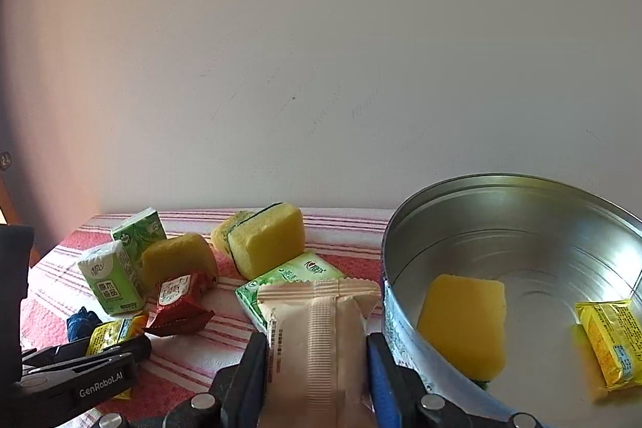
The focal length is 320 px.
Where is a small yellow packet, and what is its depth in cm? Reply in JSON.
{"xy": [110, 333], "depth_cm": 20.9}
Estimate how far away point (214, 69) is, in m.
0.331
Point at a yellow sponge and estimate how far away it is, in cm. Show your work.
Pixel: (269, 238)
Edges: (232, 257), (302, 221)
Size in pixels = sqrt((302 - 232)**2 + (257 - 221)**2) = 79 px
Physical size ~ 7.1 cm
Depth = focal length * physical size / size in pixels = 320 * 7.1 / 79 = 28.8 cm
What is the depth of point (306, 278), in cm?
23.5
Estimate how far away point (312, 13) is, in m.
0.263
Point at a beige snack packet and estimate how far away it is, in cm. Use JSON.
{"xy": [315, 412], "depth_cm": 9.7}
